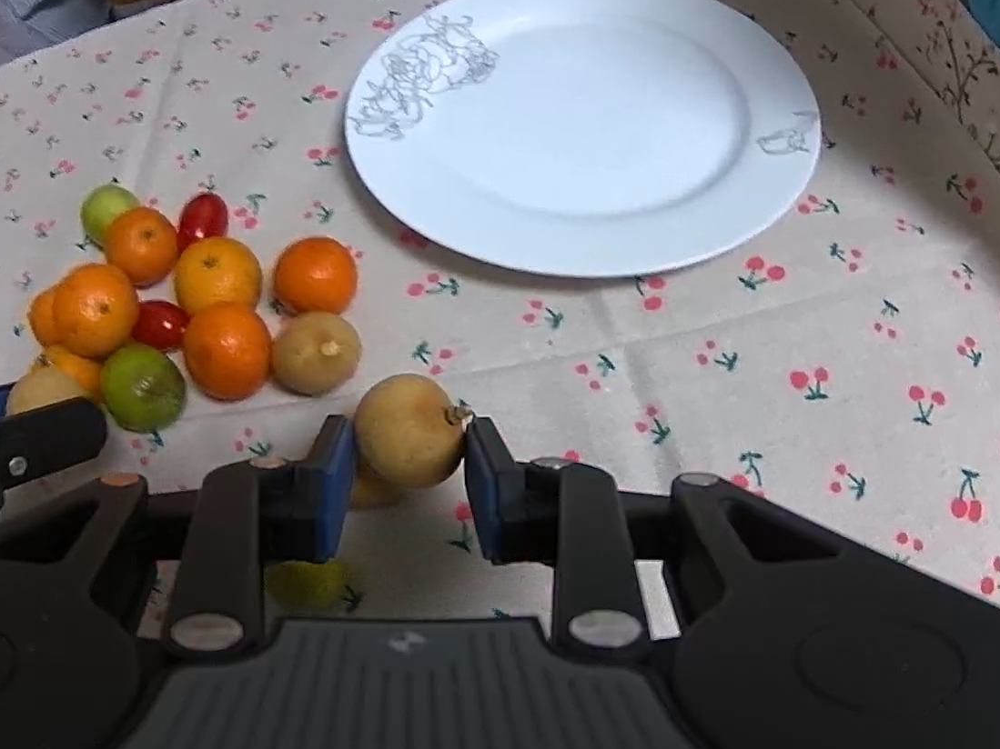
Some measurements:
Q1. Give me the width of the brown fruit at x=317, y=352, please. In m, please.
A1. I'd put it at 0.029 metres.

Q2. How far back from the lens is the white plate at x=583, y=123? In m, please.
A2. Roughly 0.277 metres.

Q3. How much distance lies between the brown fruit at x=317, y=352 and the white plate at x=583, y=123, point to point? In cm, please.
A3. About 15.1 centimetres, straight-line.

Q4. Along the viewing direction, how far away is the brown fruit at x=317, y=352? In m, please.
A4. Estimated at 0.210 metres.

